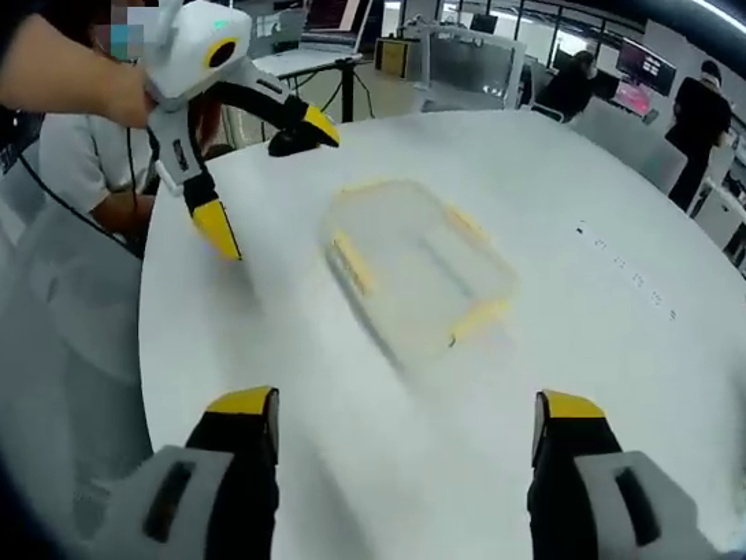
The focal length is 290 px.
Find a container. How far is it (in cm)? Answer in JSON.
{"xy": [419, 262], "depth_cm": 31.4}
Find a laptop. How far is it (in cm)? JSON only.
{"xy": [341, 8], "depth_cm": 51.7}
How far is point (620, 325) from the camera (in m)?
0.265
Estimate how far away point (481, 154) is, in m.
0.532
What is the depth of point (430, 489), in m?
0.155
